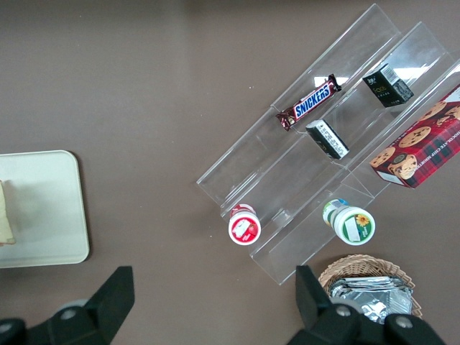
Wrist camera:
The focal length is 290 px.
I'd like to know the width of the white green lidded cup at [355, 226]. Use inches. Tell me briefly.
Roughly 1.9in.
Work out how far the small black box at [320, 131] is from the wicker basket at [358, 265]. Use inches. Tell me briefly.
Around 13.4in, point to point.
